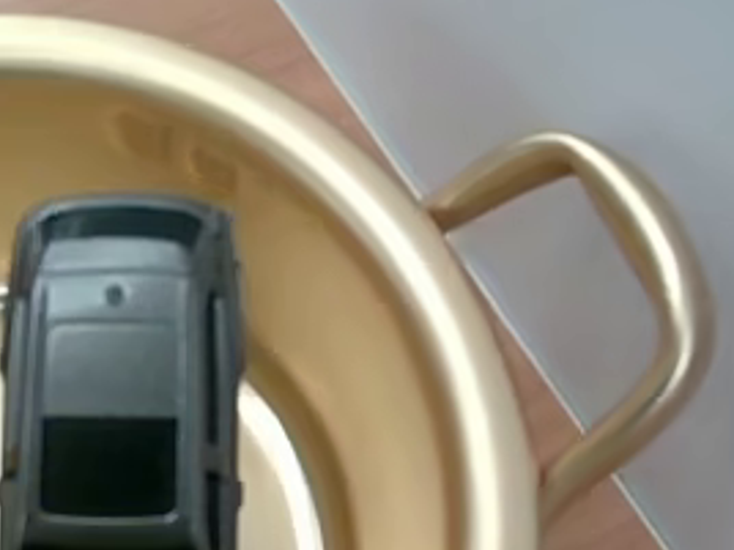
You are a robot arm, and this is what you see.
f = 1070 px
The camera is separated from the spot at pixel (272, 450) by 22.2 centimetres.
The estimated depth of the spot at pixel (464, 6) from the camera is 22.0 centimetres.
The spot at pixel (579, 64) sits 19.8 centimetres from the camera.
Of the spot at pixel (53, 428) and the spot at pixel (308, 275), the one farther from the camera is the spot at pixel (308, 275).
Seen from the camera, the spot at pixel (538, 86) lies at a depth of 21.1 centimetres.
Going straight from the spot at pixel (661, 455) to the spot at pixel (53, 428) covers 15.2 centimetres.
